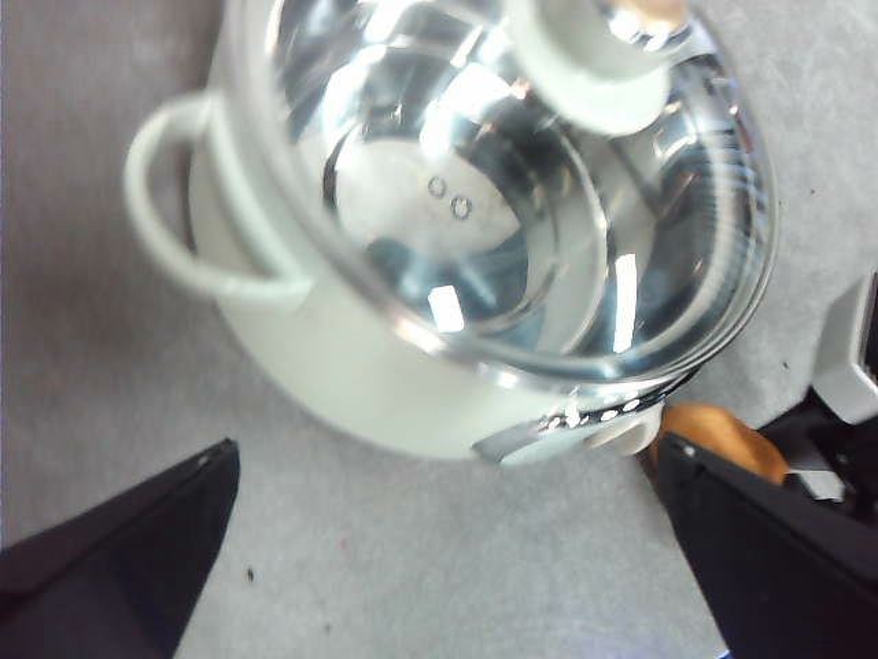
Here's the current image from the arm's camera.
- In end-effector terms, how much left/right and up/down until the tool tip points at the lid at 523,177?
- 2 inches right and 1 inch up.
